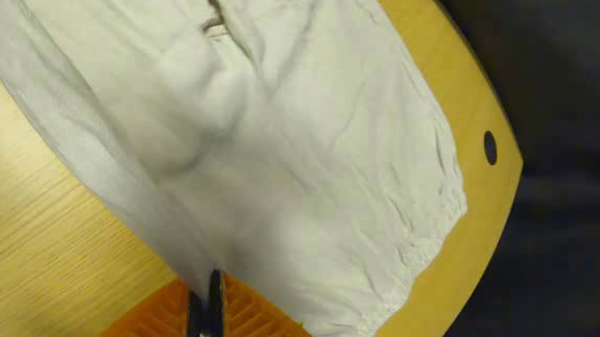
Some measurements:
From the lens, the point at (x=66, y=17) is about 6.1in away.
The depth of the point at (x=117, y=304) is 6.5in.
In the real scene, the point at (x=117, y=304) and the point at (x=142, y=322) are separated by 3.8in, point to point.
